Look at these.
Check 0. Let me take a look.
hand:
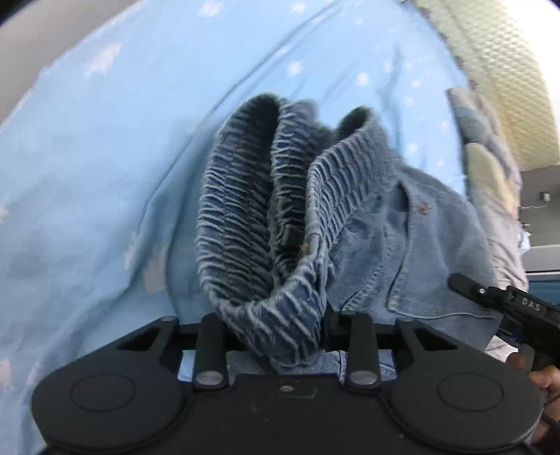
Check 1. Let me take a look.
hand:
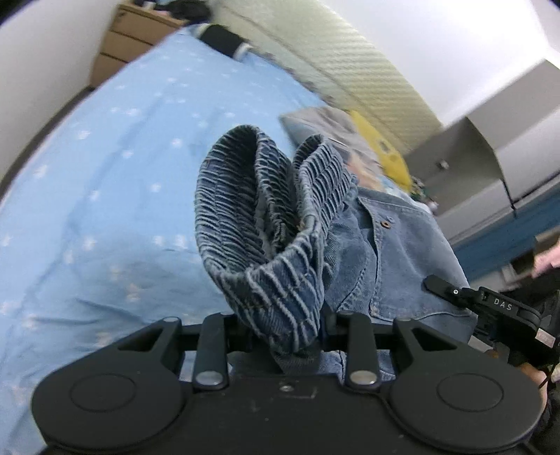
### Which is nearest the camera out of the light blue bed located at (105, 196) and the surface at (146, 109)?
The light blue bed located at (105, 196)

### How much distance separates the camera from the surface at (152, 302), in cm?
Roughly 39.6 cm

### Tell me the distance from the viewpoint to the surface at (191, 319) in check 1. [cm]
Roughly 43.1 cm

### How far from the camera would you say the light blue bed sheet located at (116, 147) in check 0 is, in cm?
Roughly 15.8 cm

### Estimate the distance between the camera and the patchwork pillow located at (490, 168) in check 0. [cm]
Roughly 53.6 cm

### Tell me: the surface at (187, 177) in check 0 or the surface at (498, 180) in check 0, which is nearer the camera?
The surface at (187, 177) in check 0

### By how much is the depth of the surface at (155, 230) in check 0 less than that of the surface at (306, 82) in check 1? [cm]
121.9 cm

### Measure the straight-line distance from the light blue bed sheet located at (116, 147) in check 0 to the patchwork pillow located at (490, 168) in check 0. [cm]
Roughly 79.4 cm

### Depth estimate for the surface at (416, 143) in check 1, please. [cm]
Roughly 169.3 cm

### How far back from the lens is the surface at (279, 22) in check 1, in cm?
Roughly 108.3 cm

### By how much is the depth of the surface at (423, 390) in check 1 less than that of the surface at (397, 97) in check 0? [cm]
34.6 cm

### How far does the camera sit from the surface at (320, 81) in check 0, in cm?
Roughly 28.5 cm

